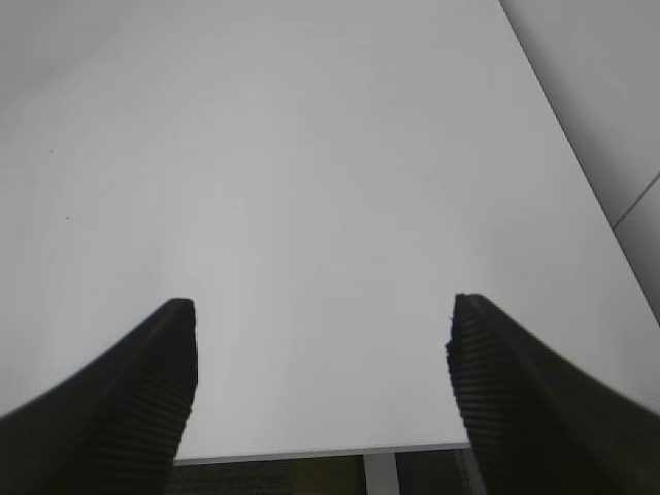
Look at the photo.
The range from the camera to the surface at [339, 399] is 34 cm.
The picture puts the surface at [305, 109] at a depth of 51 cm.
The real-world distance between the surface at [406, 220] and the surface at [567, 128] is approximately 24 cm.
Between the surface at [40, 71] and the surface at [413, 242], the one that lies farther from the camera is the surface at [40, 71].
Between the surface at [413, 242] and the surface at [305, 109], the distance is 19 cm.
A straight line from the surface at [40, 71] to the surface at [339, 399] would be 48 cm long.
